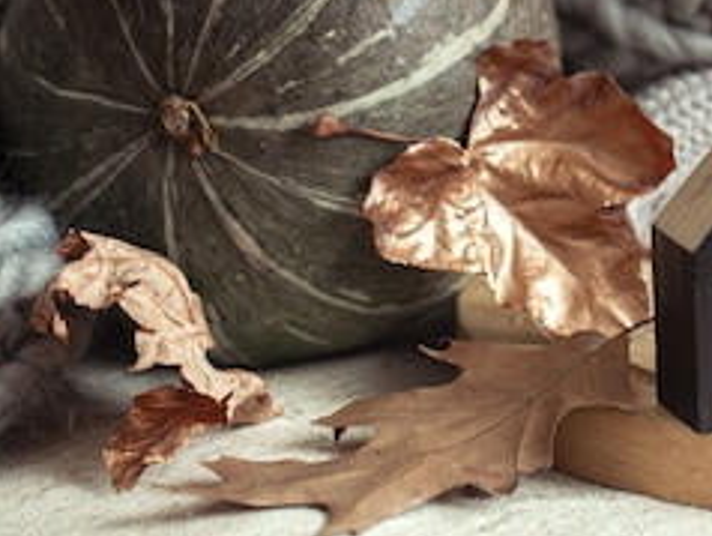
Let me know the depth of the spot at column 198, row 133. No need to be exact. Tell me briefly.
It's about 44 inches away.

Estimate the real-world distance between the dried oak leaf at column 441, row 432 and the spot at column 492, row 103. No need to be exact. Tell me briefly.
Estimated: 4 inches.

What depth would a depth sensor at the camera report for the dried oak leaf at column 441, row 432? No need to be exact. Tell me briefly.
Its depth is about 44 inches.

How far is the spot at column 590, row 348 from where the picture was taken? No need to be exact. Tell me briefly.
Maybe 44 inches.

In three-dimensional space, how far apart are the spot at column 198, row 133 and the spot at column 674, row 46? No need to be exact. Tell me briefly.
~7 inches

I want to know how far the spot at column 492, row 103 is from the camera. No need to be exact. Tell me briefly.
I'd estimate 45 inches.

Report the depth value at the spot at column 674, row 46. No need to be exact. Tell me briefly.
Roughly 50 inches.

